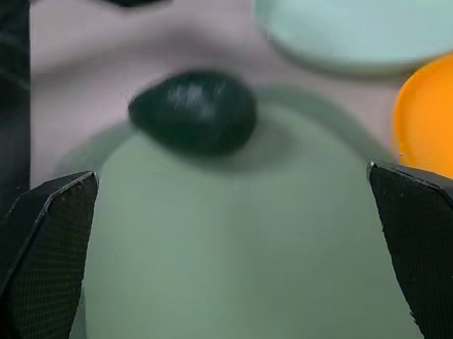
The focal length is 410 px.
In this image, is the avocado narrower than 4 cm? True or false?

False

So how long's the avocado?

8 cm

